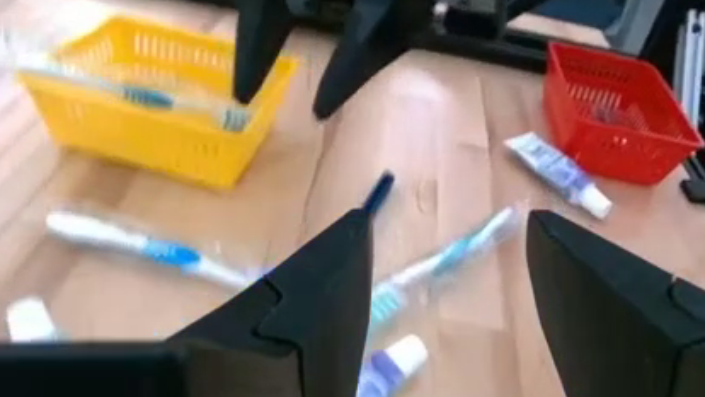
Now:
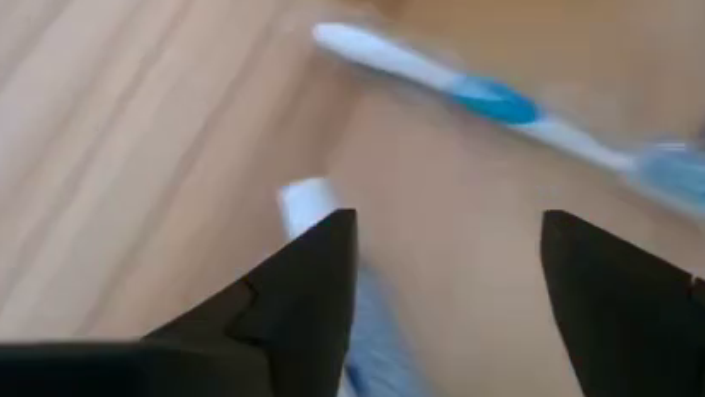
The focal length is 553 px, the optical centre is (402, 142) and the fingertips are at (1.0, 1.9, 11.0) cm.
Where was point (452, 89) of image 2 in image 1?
[142, 249]
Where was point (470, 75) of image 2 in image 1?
[156, 241]
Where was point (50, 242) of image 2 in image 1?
out of view
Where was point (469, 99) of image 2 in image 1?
[153, 255]
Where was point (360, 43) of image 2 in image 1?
[81, 223]
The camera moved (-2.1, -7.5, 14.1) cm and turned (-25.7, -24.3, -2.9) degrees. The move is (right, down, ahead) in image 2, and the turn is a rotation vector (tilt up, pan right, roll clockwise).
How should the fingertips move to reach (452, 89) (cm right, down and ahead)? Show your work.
Match in image 1: (142, 249)
Lens distortion: small
Corrected for the turn = (142, 249) rotated by (25.7, 24.3, 2.9) degrees = (396, -12)
Disparity in y = -12 − 89 = -101 px
Pixels from centre = -12 − 142 = -154 px
Depth = (focal length × move down − pixels from centre × move ahead) / disparity = (553 × (-7.5) − (-154) × 14.1) / (-101) = (-4147.5 − (-2171.4)) / (-101) = -1976.1 / (-101) = 19.6 cm
Right of the camera = (x − centre x) × depth / focal length = (452 − 402) × 19.6 / 553 = 1.8 cm
Down from the camera = (y − centre y) × depth / focal length = (89 − 142) × 19.6 / 553 = -1.9 cm
Offset = (right, down, depth) − fingertips = (1.8, -1.9, 19.6) − (1.0, 1.9, 11.0) = (0.8, -3.8, 8.6) cm
If I closed now, would that point be between the fingertips? no
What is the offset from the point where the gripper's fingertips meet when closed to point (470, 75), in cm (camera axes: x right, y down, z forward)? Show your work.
Match in image 1: (156, 241)
Lens distortion: small
Corrected for the turn = (156, 241) rotated by (25.7, 24.3, 2.9) degrees = (408, -19)
Disparity in y = -19 − 75 = -94 px
Pixels from centre = -19 − 142 = -161 px
Depth = (focal length × move down − pixels from centre × move ahead) / disparity = (553 × (-7.5) − (-161) × 14.1) / (-94) = (-4147.5 − (-2270.1)) / (-94) = -1877.4 / (-94) = 20.0 cm
Right of the camera = (x − centre x) × depth / focal length = (470 − 402) × 20.0 / 553 = 2.5 cm
Down from the camera = (y − centre y) × depth / focal length = (75 − 142) × 20.0 / 553 = -2.4 cm
Offset = (right, down, depth) − fingertips = (2.5, -2.4, 20.0) − (1.0, 1.9, 11.0) = (1.5, -4.3, 9.0) cm
If I closed now, would that point be between the fingertips? no
